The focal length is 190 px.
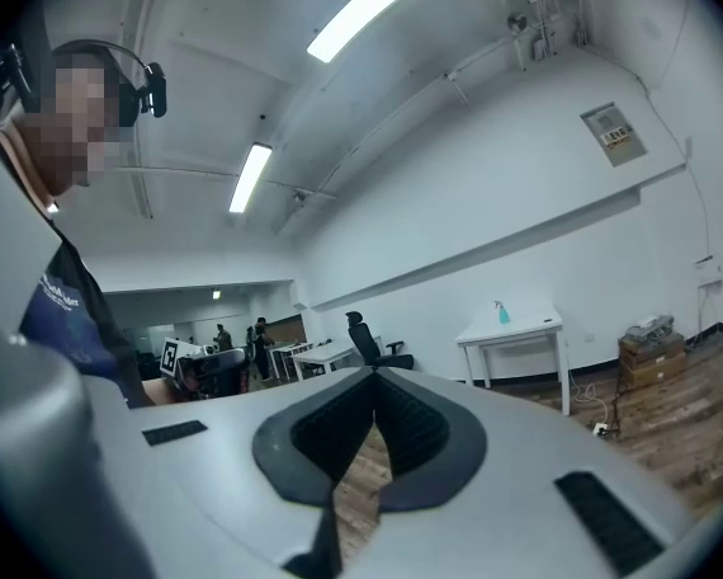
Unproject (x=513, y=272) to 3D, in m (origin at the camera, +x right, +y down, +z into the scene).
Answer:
(1.419, -0.140, 1.498)

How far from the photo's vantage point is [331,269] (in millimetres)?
3206

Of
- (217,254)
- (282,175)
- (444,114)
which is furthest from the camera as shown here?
(217,254)

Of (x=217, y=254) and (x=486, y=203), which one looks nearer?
(x=486, y=203)

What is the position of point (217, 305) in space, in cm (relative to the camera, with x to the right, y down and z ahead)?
(-422.4, 52.2, 495.3)

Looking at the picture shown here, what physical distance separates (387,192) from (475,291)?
158.1 cm

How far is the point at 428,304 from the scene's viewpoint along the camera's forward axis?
2.19 meters

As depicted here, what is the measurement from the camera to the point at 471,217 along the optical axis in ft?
5.18

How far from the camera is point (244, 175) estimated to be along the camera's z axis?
1.70 metres

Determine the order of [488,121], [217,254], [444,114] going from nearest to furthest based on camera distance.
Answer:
[488,121]
[444,114]
[217,254]

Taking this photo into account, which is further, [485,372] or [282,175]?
[282,175]

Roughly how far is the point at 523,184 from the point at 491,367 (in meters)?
1.83

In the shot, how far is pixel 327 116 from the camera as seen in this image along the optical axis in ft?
5.51

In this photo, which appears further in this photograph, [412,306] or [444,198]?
[412,306]

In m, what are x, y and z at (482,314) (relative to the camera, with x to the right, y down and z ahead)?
(1.229, 0.269, 1.750)

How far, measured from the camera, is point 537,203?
3.757 ft

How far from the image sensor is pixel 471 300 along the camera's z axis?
1827mm

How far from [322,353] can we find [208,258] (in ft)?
8.65

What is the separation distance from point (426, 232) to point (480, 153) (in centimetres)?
99.0

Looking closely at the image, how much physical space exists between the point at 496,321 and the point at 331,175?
8.444 feet

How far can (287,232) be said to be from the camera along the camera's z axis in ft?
12.71

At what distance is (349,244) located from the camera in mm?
2833

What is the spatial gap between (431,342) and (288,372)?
3.59m
